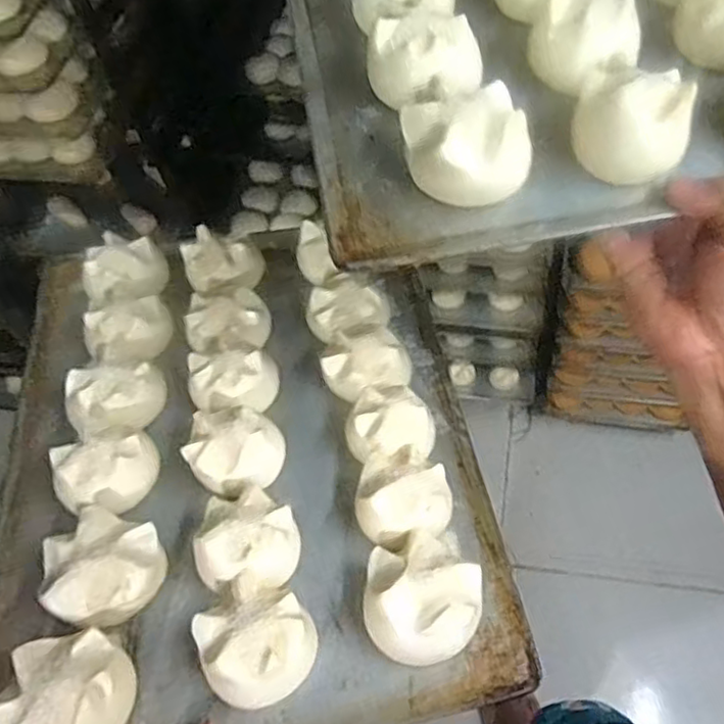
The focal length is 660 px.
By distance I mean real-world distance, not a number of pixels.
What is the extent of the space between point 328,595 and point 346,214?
23.7cm

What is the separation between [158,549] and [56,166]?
877 millimetres

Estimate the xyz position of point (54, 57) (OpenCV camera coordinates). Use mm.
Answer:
(-437, -437, 1027)

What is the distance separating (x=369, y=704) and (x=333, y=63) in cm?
38.6

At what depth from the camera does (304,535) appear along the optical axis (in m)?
0.453

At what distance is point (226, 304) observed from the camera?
543 mm

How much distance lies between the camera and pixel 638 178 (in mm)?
347

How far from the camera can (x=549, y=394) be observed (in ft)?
4.638

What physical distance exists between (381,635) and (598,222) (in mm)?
265

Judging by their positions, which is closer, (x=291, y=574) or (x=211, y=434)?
(x=291, y=574)

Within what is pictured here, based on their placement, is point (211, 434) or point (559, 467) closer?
point (211, 434)

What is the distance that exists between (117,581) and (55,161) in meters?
0.891

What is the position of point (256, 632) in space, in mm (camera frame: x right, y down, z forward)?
(-56, 149, 367)

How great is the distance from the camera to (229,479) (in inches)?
17.94

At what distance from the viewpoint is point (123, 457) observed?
18.14 inches

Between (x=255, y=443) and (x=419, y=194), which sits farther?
(x=255, y=443)

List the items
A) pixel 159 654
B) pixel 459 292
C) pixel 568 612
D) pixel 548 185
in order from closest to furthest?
1. pixel 548 185
2. pixel 159 654
3. pixel 459 292
4. pixel 568 612

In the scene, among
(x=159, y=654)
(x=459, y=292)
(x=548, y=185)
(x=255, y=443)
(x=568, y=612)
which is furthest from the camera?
(x=568, y=612)

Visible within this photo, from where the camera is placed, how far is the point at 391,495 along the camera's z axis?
425 mm

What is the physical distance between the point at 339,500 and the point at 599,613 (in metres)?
1.102

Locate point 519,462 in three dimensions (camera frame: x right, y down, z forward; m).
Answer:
(0.362, 0.231, 1.476)

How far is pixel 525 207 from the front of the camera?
36.4 centimetres

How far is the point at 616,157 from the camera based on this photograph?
0.344 metres
